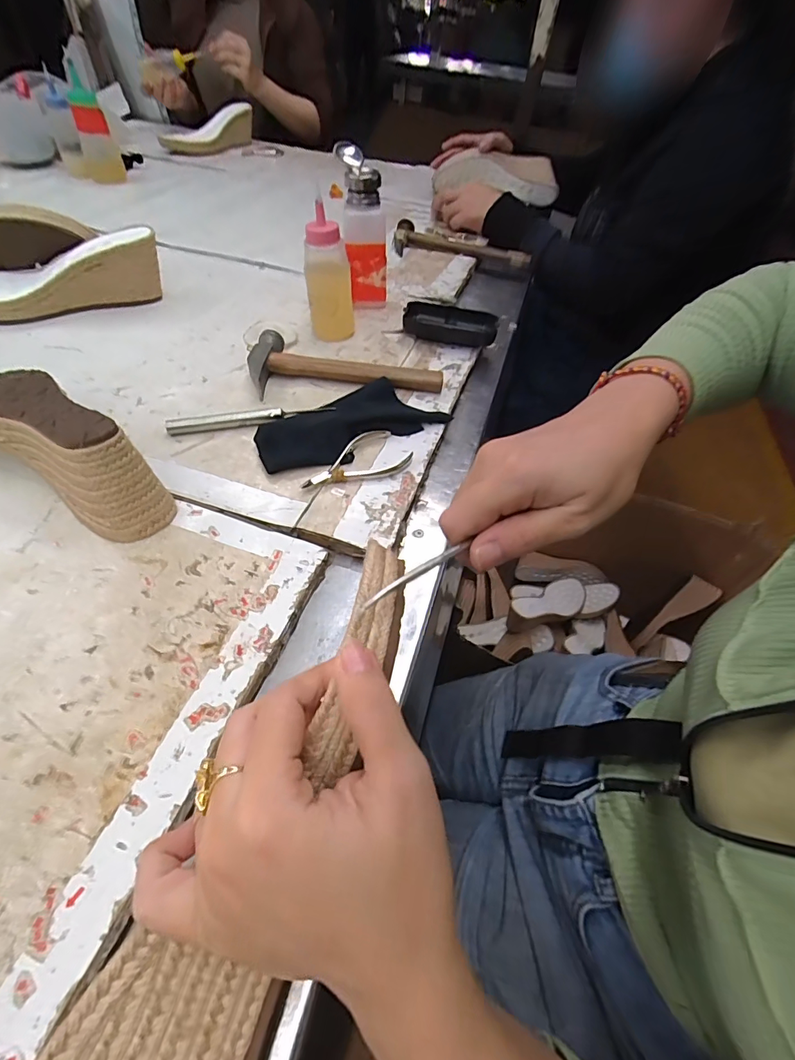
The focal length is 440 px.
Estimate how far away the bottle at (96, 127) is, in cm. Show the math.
Opposite edges: (72, 59), (99, 183)
Real span across the line of sight ≈ 23.0 cm
Apparent span = √((99 − 72)² + (183 − 59)²) = 127 px
Depth = focal length × real span ÷ apparent span = 440 × 23.0 ÷ 127 = 79.7 cm
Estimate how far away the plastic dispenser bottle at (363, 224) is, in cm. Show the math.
Opposite edges: (351, 143), (368, 306)
Real span across the line of sight ≈ 19.8 cm
Apparent span = √((368 − 351)² + (306 − 143)²) = 164 px
Depth = focal length × real span ÷ apparent span = 440 × 19.8 ÷ 164 = 53.1 cm
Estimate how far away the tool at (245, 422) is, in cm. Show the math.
Opposite edges: (165, 429), (325, 411)
Real span across the line of sight ≈ 15.0 cm
Apparent span = √((325 − 165)² + (429 − 411)²) = 161 px
Depth = focal length × real span ÷ apparent span = 440 × 15.0 ÷ 161 = 41.0 cm
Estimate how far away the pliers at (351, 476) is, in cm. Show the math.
Opposite edges: (306, 480), (409, 462)
Real span across the line of sight ≈ 9.0 cm
Apparent span = √((409 − 306)² + (480 − 462)²) = 105 px
Depth = focal length × real span ÷ apparent span = 440 × 9.0 ÷ 105 = 37.7 cm
